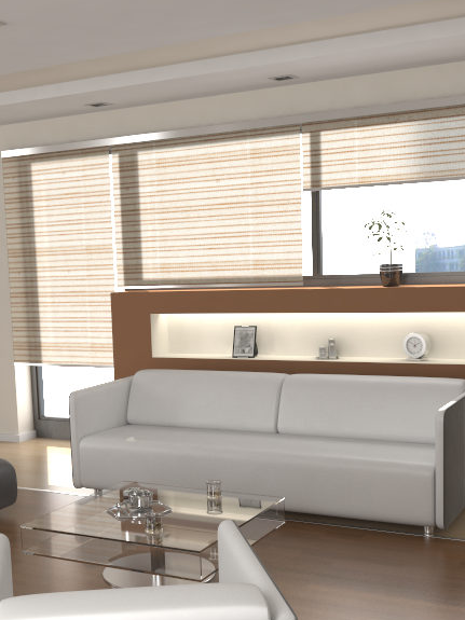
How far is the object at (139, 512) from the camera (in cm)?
446.1
